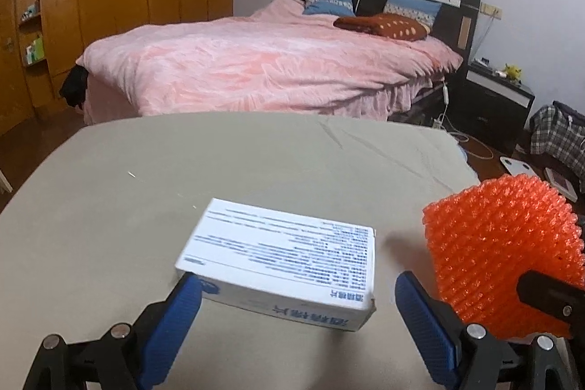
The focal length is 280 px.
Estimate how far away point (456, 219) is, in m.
0.14
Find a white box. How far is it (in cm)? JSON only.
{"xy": [283, 260], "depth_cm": 13.8}
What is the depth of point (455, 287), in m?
0.14
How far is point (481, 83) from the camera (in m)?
1.32
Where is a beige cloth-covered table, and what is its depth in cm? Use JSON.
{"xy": [245, 387], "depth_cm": 11.3}
